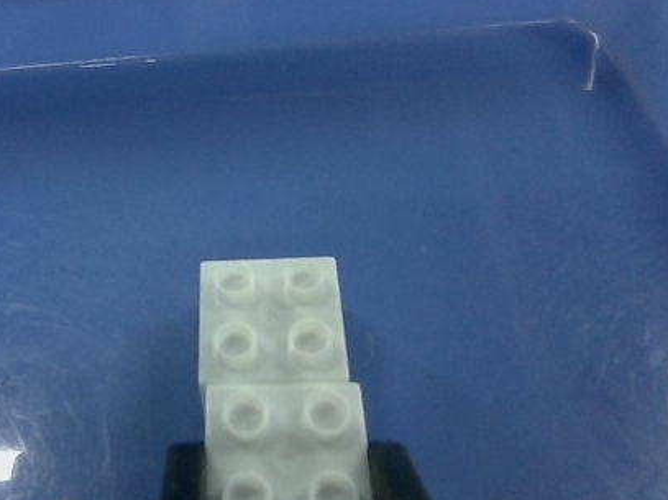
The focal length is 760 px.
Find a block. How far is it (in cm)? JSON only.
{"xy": [271, 313], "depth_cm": 17.1}
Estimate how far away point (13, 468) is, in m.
0.172
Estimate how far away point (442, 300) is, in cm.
19.5
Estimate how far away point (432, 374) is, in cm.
18.2
